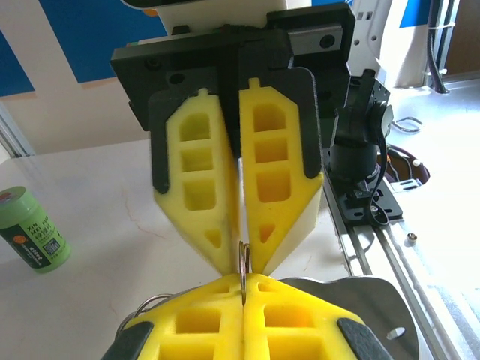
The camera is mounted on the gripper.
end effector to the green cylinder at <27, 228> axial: 21.4 centimetres
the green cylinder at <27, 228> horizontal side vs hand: Left
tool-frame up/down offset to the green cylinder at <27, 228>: Down: 12.9 centimetres
